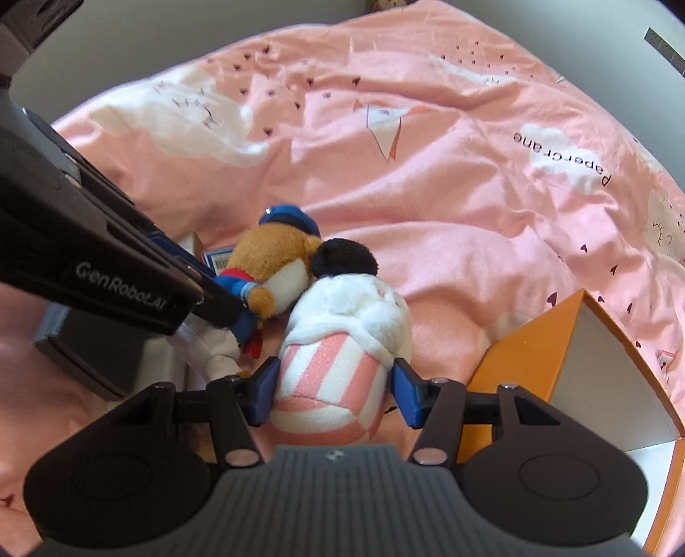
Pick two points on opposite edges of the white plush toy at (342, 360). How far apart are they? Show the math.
Actual span ~ 4.9 cm
Edges: (280, 351), (390, 368)
Apparent span = sqrt((390 - 280)**2 + (368 - 351)**2) = 111 px
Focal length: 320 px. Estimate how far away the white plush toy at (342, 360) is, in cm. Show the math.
Distance = focal length * actual span / apparent span = 320 * 4.9 / 111 = 14.1 cm
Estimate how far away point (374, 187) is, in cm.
29.2
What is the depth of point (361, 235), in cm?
26.9
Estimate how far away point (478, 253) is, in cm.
26.1
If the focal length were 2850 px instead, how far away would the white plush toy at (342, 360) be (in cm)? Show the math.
Distance = focal length * actual span / apparent span = 2850 * 4.9 / 111 = 125.8 cm
